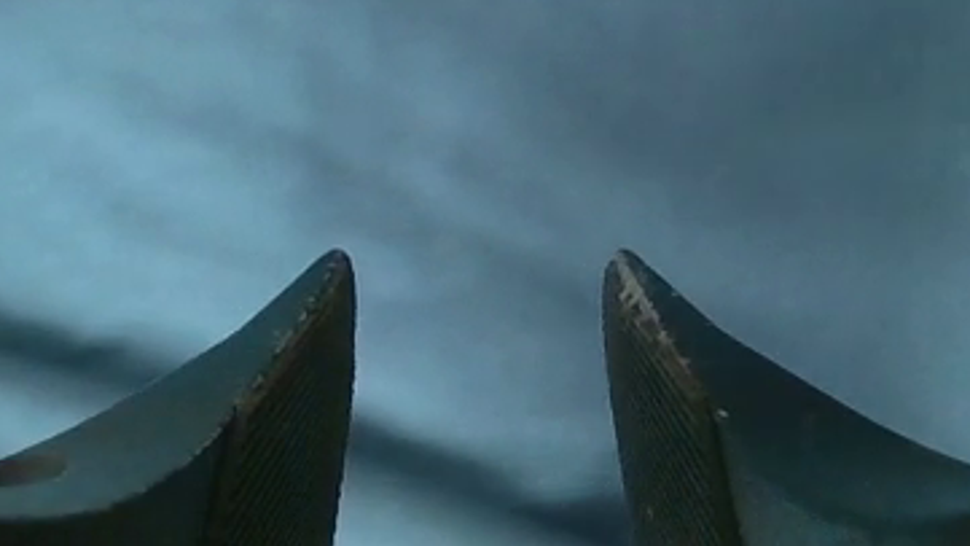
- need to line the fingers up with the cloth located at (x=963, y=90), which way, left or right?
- right
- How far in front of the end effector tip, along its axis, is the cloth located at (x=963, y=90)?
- ~0.7 in
